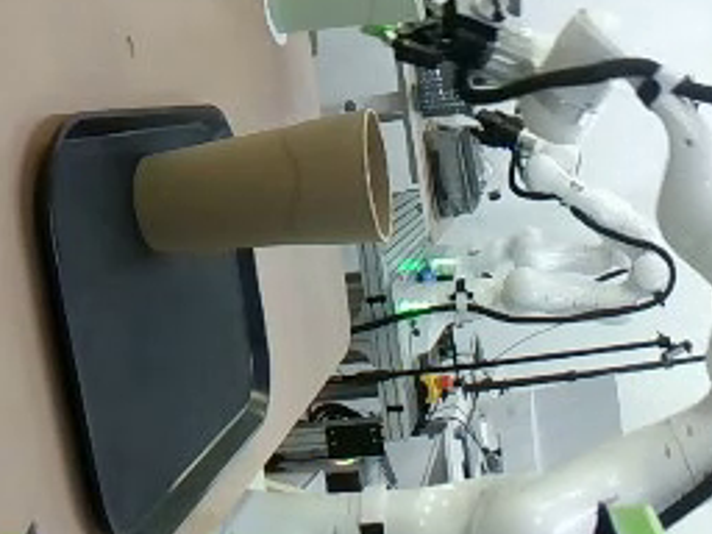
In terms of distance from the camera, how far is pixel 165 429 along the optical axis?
652 millimetres

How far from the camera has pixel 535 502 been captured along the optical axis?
105.2 centimetres

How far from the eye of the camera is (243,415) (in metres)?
0.802

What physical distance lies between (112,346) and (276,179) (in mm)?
140

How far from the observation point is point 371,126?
24.67 inches

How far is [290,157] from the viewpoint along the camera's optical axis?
1.978 ft

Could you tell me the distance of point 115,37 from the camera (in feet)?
2.131

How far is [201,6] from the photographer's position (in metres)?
0.832

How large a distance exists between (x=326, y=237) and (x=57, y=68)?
0.634ft

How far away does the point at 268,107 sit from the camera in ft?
3.402

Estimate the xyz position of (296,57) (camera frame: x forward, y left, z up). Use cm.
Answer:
(118.6, 7.1, 25.1)

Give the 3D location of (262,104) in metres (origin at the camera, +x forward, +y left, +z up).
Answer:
(1.005, 0.094, 0.164)

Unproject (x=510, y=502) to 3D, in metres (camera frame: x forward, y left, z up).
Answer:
(1.057, -0.166, -0.253)

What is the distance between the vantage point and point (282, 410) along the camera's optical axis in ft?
3.089

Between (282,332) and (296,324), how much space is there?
0.052 metres
